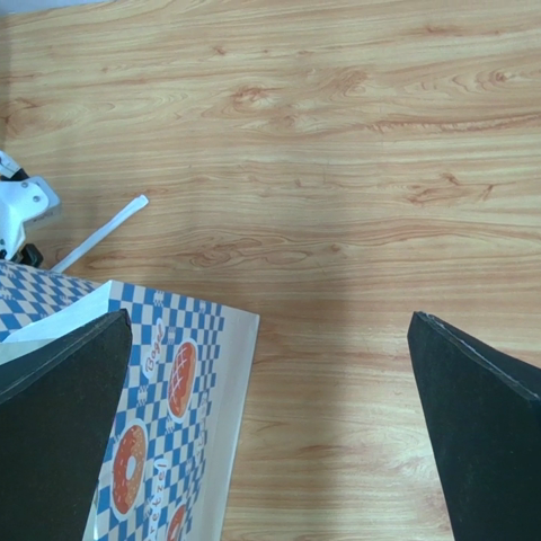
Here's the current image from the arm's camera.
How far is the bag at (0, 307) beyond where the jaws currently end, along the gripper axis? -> 8.2 centimeters
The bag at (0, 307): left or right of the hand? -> Left
